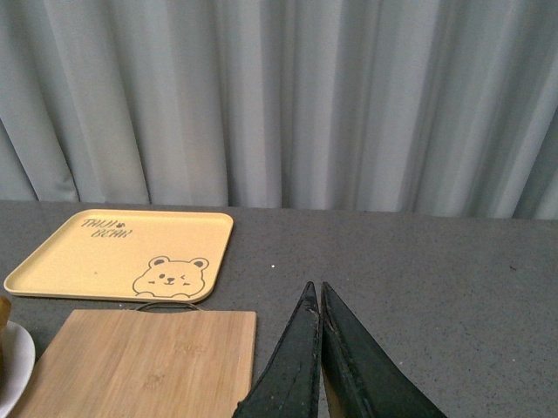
Report the depth value at the point at (212,237). Use cm. Return JSON.
Answer: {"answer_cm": 61.0}
Camera-wise, the point at (227,385) or the point at (285,198), which is closer? Return JSON.
Answer: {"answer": "point at (227,385)"}
What's the distance to the point at (28,247) from the camera position, in cm? Return JSON.
Answer: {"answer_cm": 59.2}
Checking: how far is the point at (91,43) from my camera right now, in cm? Return JSON.
Answer: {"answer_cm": 53.6}
Checking: how far is the point at (332,43) from my camera right now, in cm? Return JSON.
Answer: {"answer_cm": 55.5}
Along the viewing direction, how far away is the point at (461,273), in cm? Return JSON.
Answer: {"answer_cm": 53.0}
